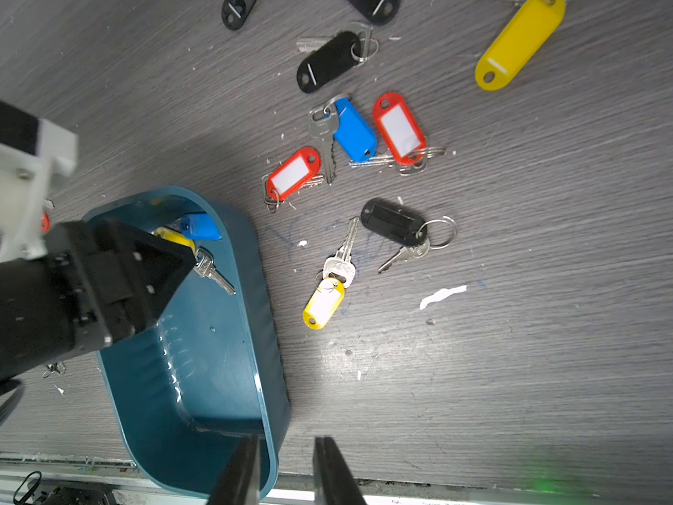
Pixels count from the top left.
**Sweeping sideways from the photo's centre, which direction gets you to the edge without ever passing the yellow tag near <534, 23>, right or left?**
left

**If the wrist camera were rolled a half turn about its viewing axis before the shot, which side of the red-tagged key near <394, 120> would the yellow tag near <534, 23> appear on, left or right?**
left

